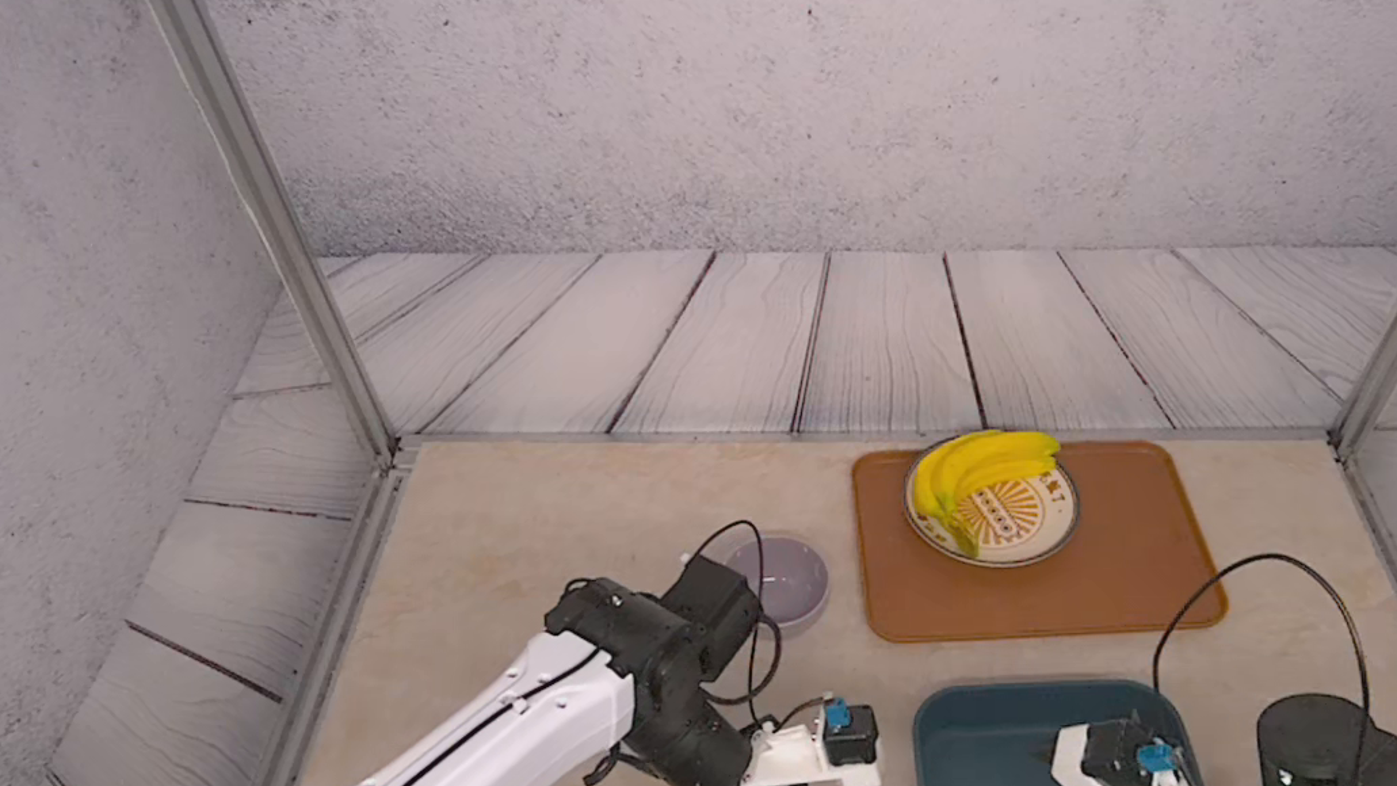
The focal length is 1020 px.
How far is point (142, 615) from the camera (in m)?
0.825
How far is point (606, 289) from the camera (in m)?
1.112
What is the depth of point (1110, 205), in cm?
103.6
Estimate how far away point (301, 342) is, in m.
1.116
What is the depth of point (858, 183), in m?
1.018
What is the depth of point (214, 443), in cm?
93.6
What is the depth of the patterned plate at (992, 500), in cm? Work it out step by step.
Real span ≈ 20.5 cm
Opposite edges: (901, 500), (1083, 500)
Span in pixels = 1083 - 901 = 182 px
Distance = focal length · real span / span in pixels = 1020 · 20.5 / 182 = 114.9 cm
